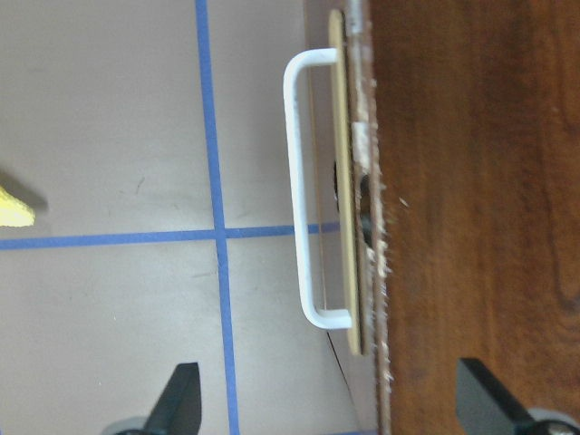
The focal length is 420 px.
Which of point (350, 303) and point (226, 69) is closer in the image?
point (350, 303)

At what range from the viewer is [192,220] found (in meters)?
0.40

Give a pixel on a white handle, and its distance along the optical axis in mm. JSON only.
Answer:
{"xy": [298, 190], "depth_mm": 247}

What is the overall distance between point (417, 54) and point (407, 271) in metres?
0.10

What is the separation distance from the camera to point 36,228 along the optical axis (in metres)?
0.39

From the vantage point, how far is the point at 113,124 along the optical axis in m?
0.38

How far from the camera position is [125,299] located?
1.348 ft

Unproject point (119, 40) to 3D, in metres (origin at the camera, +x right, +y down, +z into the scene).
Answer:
(-0.150, -0.155, 0.363)

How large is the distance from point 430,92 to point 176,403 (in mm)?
161

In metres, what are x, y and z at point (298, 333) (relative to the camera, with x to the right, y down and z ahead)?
(0.006, 0.118, 0.435)

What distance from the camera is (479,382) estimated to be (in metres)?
0.13

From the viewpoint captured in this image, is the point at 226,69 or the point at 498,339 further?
the point at 226,69

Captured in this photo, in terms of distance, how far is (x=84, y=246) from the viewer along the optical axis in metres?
0.40

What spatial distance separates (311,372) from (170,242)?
201 millimetres

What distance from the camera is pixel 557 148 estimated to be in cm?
20.2

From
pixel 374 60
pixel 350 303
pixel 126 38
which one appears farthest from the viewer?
pixel 126 38

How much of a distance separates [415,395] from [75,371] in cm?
35.0

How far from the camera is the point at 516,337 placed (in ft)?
0.72
